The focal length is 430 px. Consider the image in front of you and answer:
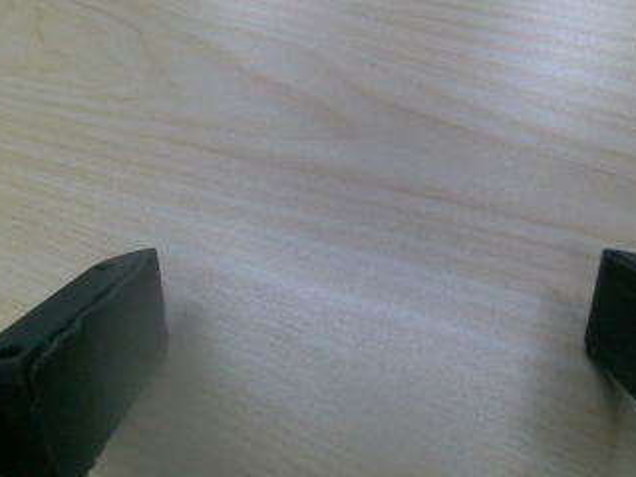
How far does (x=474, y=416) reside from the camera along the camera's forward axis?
91 mm

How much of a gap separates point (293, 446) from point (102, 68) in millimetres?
125

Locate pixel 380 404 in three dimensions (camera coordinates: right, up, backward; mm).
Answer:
(14, -36, -93)

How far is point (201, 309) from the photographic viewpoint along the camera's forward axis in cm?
10.3

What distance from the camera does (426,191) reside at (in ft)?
0.377

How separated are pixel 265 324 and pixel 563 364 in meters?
0.069

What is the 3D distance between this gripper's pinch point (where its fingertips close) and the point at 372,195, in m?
0.020

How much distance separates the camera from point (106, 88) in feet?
0.440

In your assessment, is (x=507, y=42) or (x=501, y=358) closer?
(x=501, y=358)

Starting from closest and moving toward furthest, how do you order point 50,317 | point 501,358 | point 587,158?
point 50,317 → point 501,358 → point 587,158

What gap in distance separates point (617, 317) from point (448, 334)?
3.4 centimetres

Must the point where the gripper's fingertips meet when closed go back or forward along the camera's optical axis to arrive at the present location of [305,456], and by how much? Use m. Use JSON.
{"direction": "back", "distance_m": 0.023}

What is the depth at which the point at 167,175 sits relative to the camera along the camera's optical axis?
12.0 cm

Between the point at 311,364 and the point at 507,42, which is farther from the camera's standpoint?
the point at 507,42

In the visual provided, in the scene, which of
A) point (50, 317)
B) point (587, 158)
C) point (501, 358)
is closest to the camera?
point (50, 317)

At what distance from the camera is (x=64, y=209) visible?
11.6 cm

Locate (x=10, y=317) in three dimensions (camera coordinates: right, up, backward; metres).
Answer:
(-0.072, -0.019, -0.104)

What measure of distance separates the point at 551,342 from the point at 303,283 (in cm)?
6.0

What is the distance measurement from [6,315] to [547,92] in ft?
0.520

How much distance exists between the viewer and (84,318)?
0.065 metres

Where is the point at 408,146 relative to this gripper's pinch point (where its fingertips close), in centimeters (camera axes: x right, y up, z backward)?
(1.2, 3.5, -0.9)

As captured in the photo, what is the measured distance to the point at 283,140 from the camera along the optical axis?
12.3 centimetres

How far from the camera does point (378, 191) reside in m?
0.115

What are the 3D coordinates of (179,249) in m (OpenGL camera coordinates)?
(-0.035, -0.003, -0.110)

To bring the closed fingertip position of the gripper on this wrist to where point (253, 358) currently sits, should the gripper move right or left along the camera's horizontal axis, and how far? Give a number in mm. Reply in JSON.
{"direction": "left", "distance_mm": 28}
